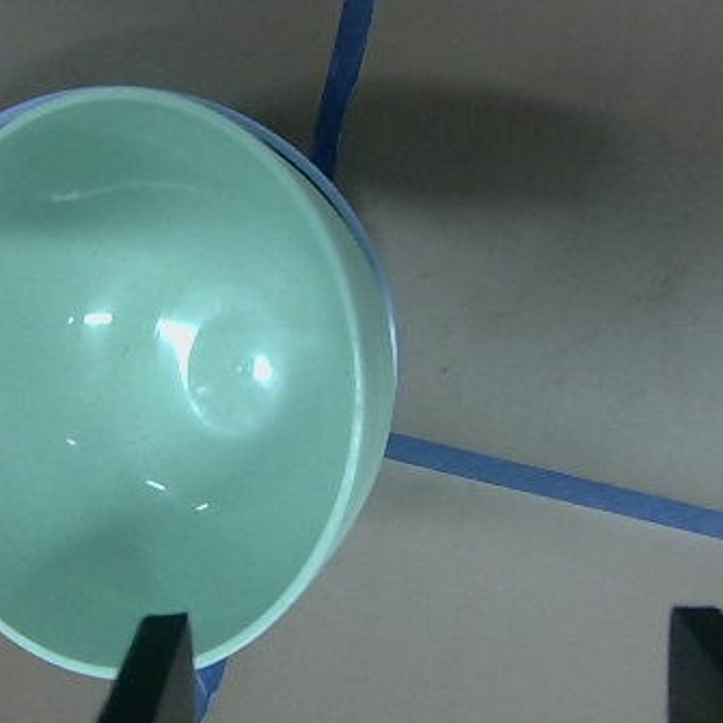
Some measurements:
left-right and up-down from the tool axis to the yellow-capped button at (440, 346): not visible
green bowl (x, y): (130, 374)
